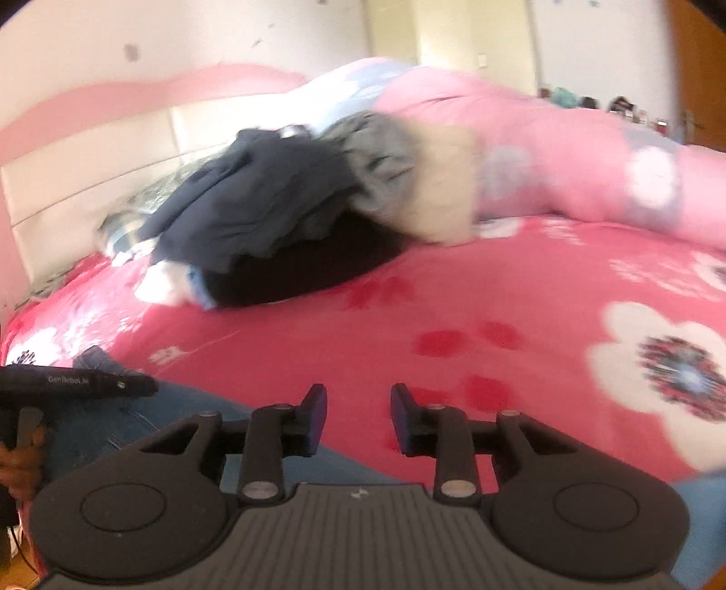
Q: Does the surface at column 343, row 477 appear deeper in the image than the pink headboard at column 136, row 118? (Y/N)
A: N
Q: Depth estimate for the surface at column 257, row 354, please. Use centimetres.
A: I'd say 35.4 centimetres.
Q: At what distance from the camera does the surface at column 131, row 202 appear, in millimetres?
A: 823 millimetres, roughly.
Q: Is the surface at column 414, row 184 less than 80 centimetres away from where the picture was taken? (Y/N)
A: Y
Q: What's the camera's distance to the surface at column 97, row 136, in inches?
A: Maybe 28.3 inches.
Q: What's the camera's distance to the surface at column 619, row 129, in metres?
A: Its depth is about 0.437 metres.
